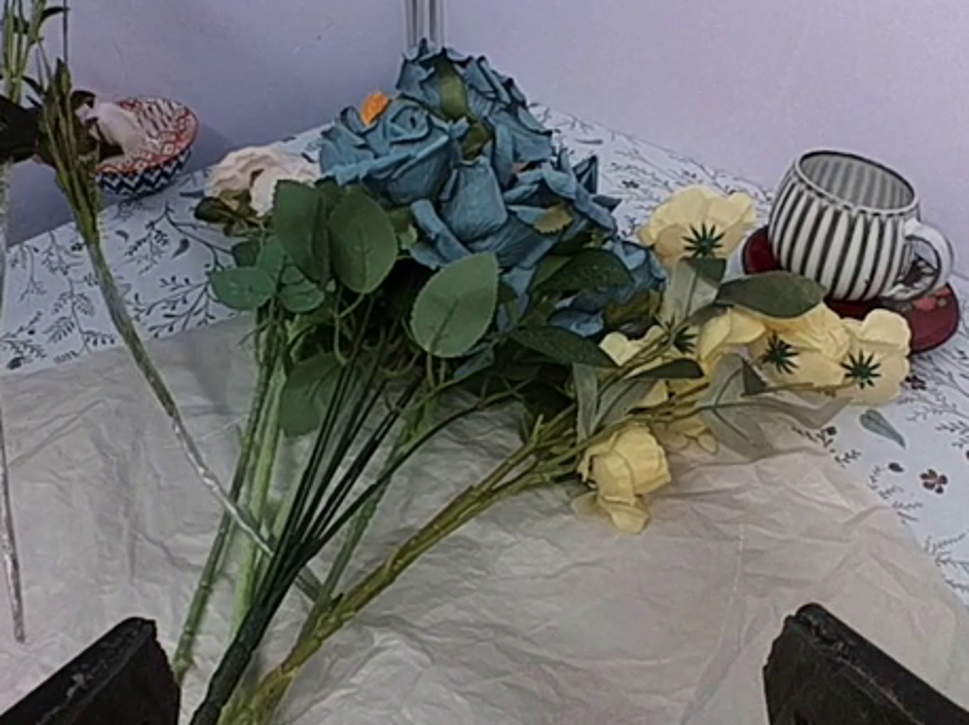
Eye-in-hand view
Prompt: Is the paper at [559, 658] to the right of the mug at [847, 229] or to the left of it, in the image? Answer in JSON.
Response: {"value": "left"}

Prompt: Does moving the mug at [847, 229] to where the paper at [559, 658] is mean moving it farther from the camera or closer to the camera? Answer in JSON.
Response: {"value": "closer"}

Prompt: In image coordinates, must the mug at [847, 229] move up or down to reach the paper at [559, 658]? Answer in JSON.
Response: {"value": "down"}

